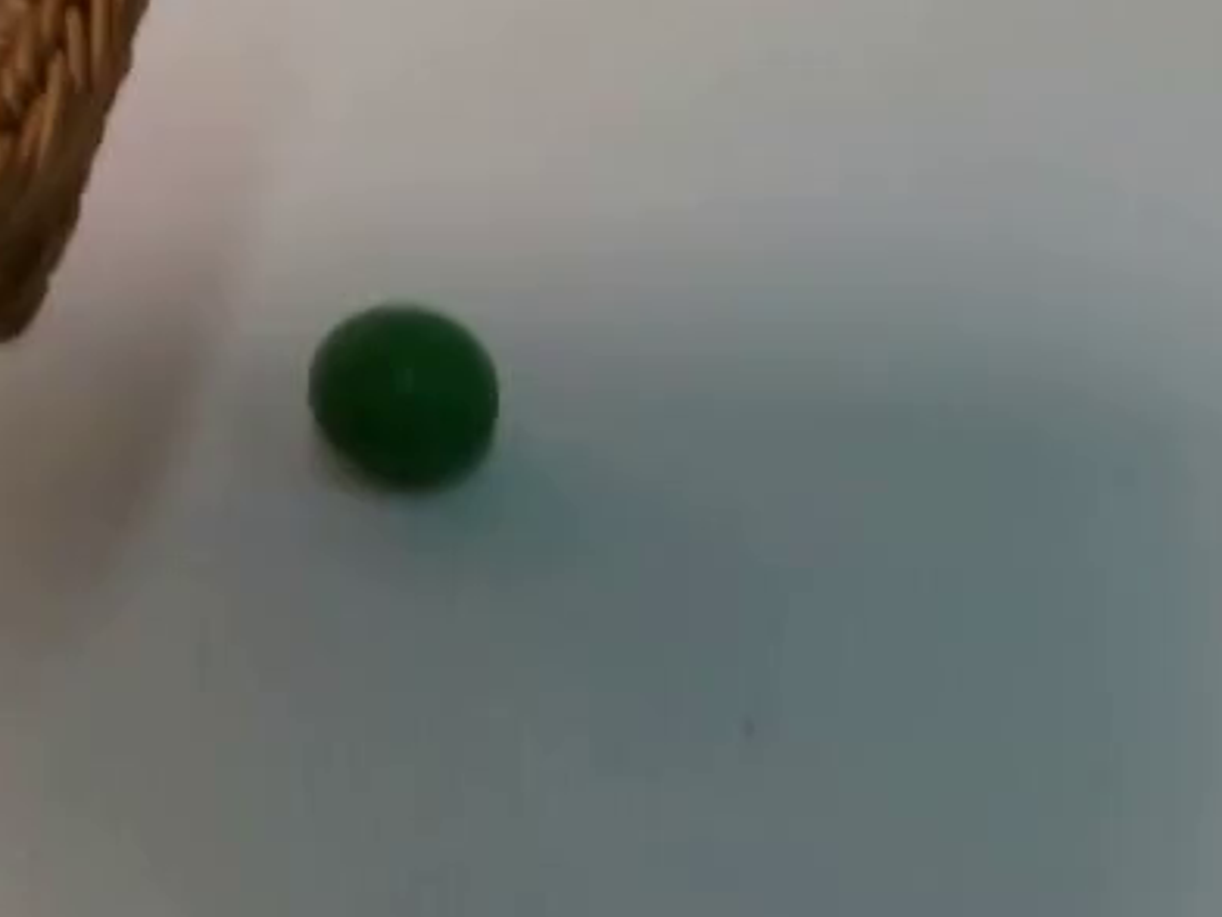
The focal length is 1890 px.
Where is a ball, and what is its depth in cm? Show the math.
Location: (406, 397)
Edges: (310, 384), (495, 411)
Size in pixels = √((495 - 310)² + (411 - 384)²) = 187 px
True size ≈ 4.3 cm
Depth = focal length · true size / size in pixels = 1890 · 4.3 / 187 = 43.5 cm
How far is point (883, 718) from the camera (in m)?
0.44
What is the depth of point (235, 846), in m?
0.42
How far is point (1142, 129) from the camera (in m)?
0.56
